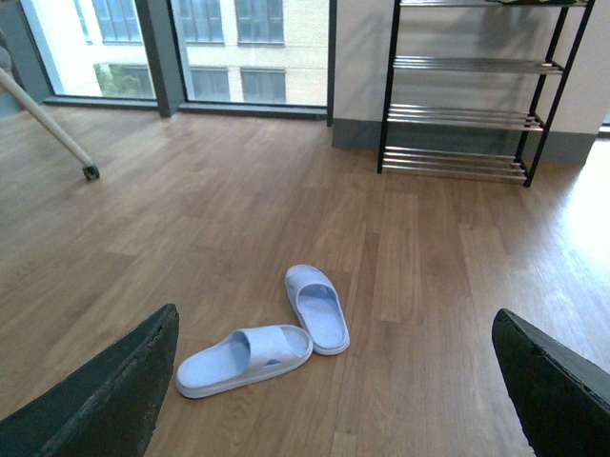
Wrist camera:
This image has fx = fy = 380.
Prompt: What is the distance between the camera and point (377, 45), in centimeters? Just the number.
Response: 131.0

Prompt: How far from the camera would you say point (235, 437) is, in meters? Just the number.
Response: 0.579

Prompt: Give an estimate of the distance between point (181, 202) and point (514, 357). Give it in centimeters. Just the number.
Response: 121.9

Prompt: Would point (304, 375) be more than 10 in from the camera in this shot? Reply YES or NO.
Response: YES

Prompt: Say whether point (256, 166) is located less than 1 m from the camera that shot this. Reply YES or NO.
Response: NO

